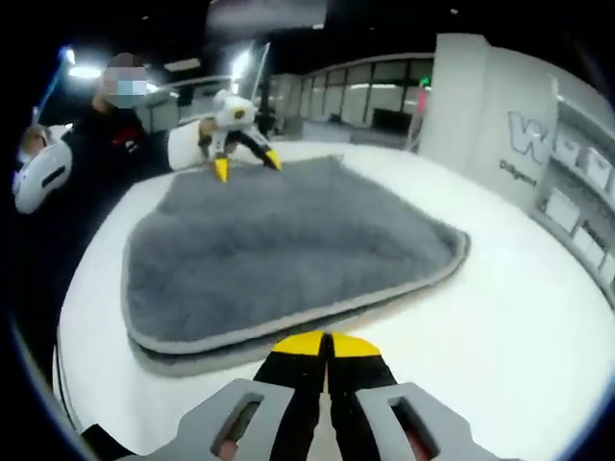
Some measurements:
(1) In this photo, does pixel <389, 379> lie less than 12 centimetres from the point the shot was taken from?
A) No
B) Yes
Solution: B)
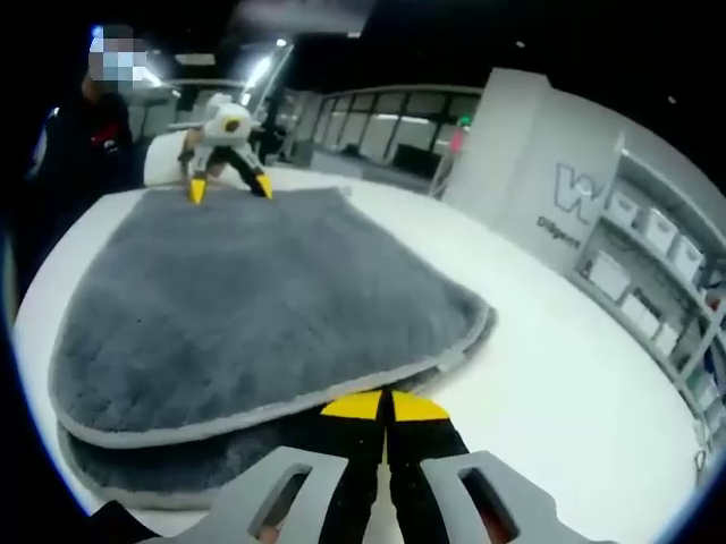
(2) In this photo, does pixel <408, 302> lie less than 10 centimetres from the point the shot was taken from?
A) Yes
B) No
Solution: B)
